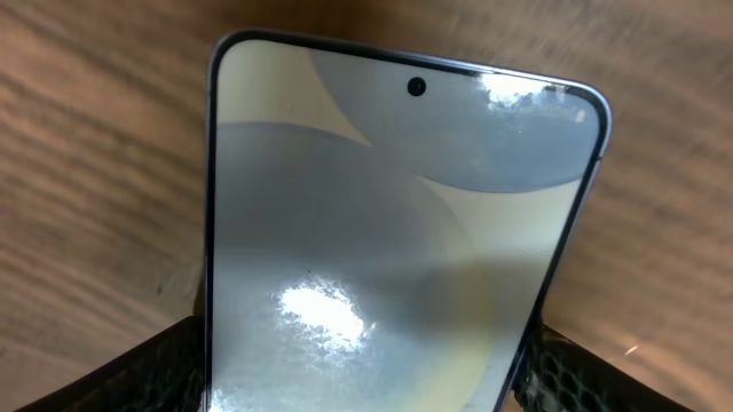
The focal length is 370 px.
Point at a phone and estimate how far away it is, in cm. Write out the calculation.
Location: (403, 161)
Endpoints: (206, 220), (571, 226)
Span in the image = √((571 − 206)² + (226 − 220)²) = 365 px
True span ≈ 7.9 cm
Depth = focal length × true span ÷ span in the image = 370 × 7.9 ÷ 365 = 8.0 cm
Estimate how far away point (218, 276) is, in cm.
8.3
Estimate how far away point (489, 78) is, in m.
0.070
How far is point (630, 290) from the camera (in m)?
0.092
